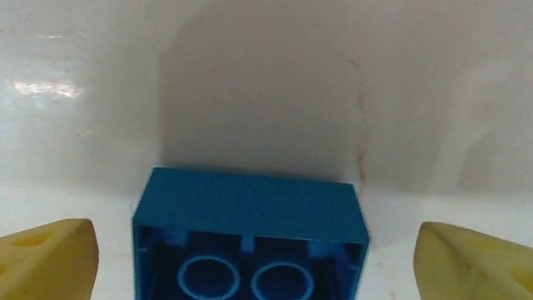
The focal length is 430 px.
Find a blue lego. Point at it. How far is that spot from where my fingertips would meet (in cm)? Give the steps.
Where the fingertips would meet: at (258, 242), depth ~ 9.4 cm
Blue lego: at (244, 255), depth ~ 9.4 cm
Forward = object depth - fingertip depth = 9.4 - 9.4 = 0.0 cm
Right of the fingertips ~ -0.3 cm
Down from the fingertips ~ 0.3 cm
Total distance = sqrt(forward**2 + right**2 + down**2) = sqrt(0.0**2 + (-0.3)**2 + 0.3**2) = 0.4 cm
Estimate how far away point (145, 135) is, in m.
0.10
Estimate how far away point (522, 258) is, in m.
0.07
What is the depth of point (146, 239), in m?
0.09
